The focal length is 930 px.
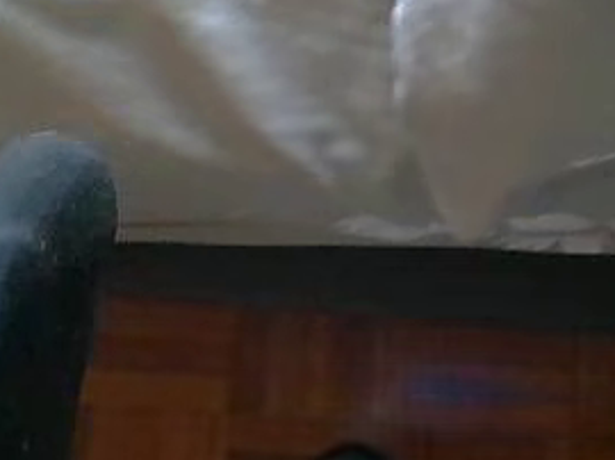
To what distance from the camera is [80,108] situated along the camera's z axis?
0.278m

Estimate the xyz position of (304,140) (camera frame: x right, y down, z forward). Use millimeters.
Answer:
(-1, -27, 276)

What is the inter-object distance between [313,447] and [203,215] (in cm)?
47.4

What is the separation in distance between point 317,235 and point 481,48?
130 mm

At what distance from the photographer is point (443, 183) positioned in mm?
247

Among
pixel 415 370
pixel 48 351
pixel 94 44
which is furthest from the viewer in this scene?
pixel 415 370

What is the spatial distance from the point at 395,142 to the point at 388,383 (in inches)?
20.33

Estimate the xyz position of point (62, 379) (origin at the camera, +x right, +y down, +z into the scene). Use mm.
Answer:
(-22, 13, 85)

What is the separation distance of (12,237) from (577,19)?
15.7 cm

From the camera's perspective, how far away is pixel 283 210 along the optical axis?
12.07 inches

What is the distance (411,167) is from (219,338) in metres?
0.522

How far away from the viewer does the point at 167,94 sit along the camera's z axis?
0.897 feet

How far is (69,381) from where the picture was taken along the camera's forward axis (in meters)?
0.087

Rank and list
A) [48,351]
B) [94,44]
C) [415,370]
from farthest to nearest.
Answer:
[415,370]
[94,44]
[48,351]

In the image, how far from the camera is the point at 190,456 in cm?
76.2

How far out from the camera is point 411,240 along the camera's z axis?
0.329 metres

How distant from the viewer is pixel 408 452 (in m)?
0.746

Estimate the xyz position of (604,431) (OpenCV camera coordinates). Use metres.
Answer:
(0.231, 0.156, 0.736)

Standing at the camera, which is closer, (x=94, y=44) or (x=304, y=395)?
(x=94, y=44)

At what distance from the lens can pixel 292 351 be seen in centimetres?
76.0
